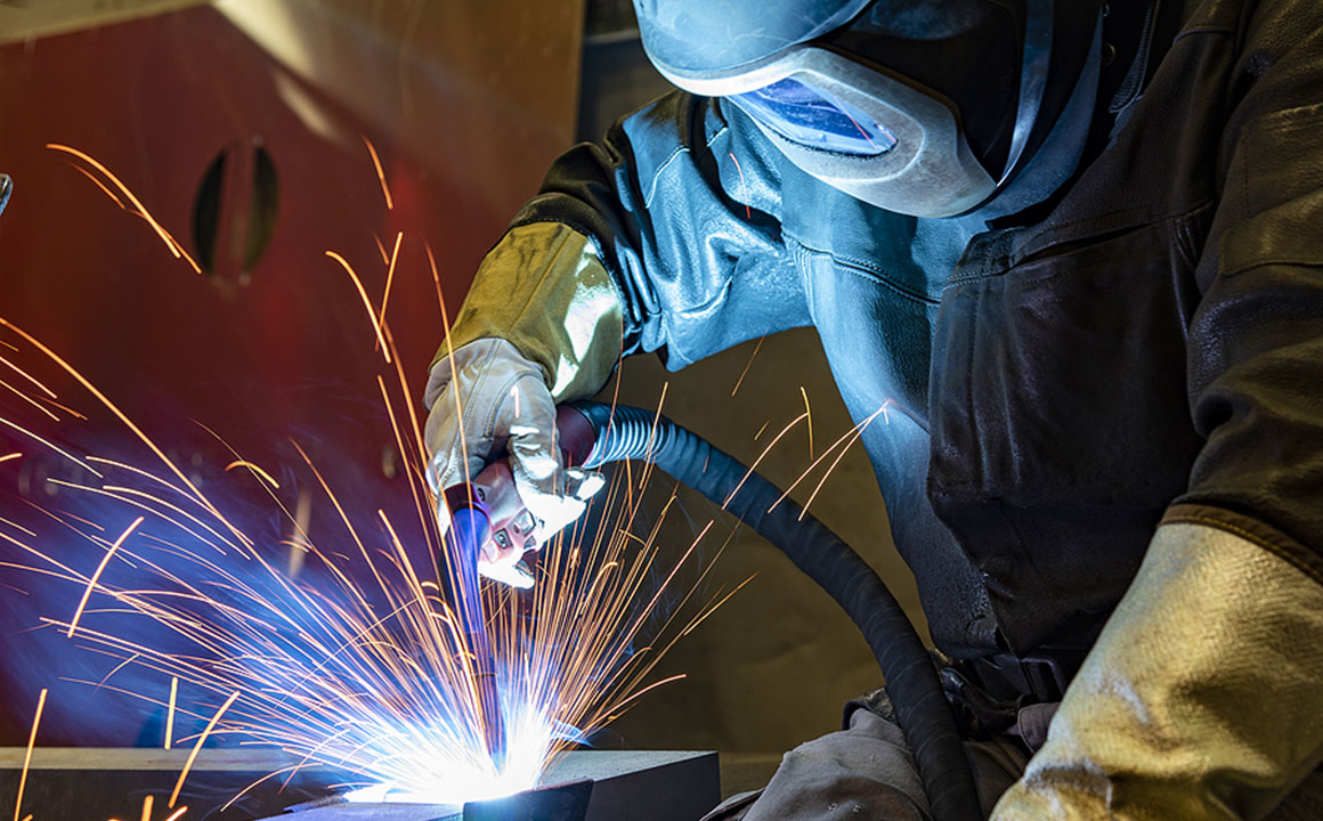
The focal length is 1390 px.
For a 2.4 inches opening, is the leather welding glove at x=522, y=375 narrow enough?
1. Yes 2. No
2

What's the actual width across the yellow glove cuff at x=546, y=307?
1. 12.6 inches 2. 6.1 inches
2

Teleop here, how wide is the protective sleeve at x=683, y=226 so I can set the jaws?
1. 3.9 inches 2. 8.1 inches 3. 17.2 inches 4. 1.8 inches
2

